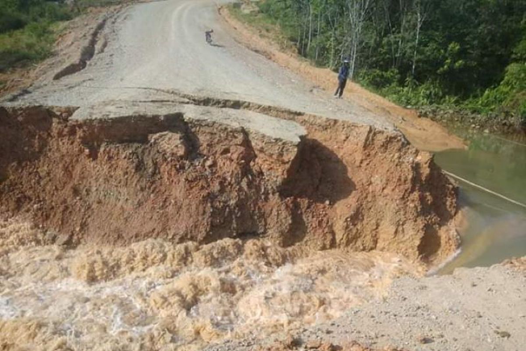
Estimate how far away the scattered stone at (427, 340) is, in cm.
767.2
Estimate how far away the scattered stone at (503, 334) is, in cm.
794.3
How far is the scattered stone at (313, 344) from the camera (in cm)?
728.1
